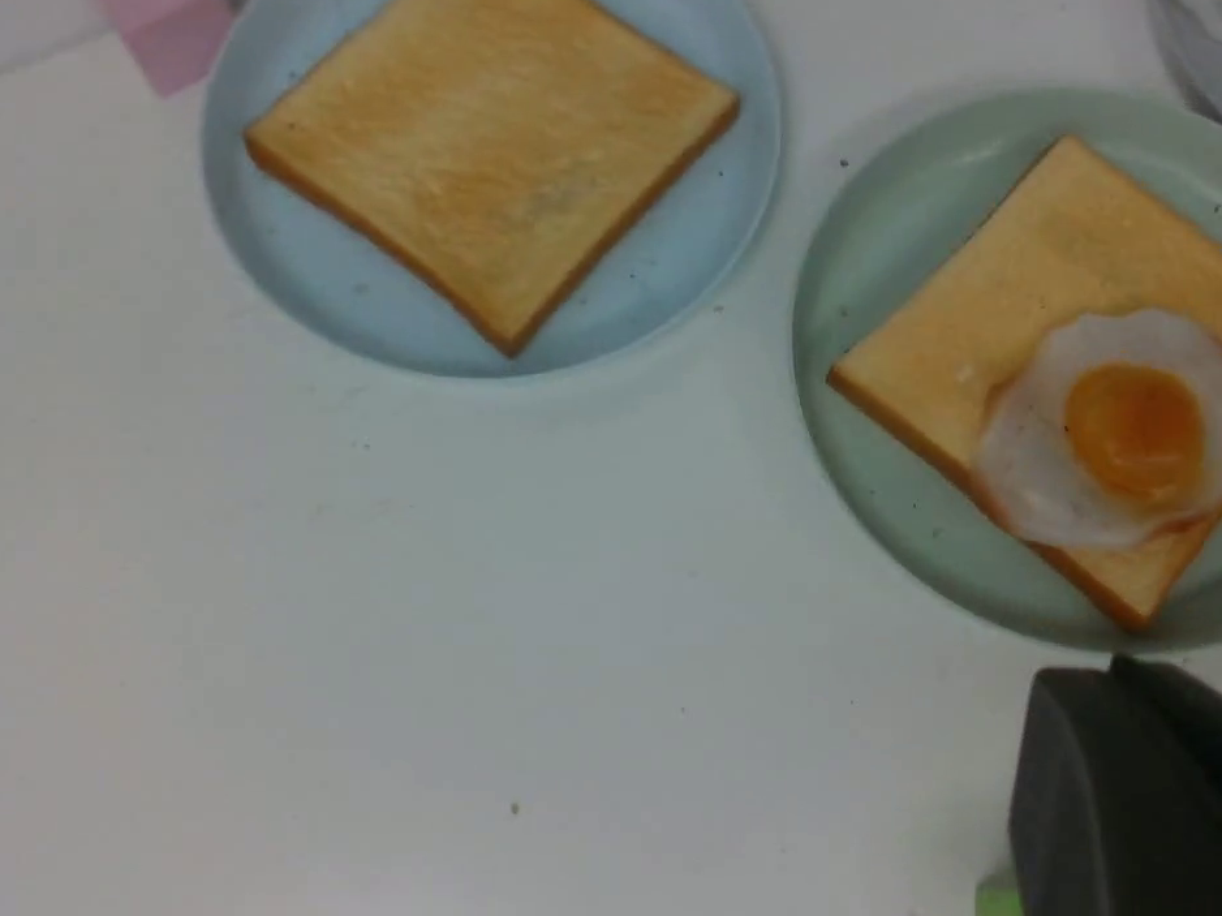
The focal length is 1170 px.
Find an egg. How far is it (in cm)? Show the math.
Position in the image: (1118, 429)
Edges: (1065, 326), (1150, 537)
Apparent span = √((1150 - 1065)² + (537 - 326)²) = 227 px
True span ≈ 6.7 cm
Depth = focal length × true span / apparent span = 1170 × 6.7 / 227 = 34.5 cm
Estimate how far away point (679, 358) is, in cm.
37.3
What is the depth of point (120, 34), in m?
0.379
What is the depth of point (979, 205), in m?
0.385
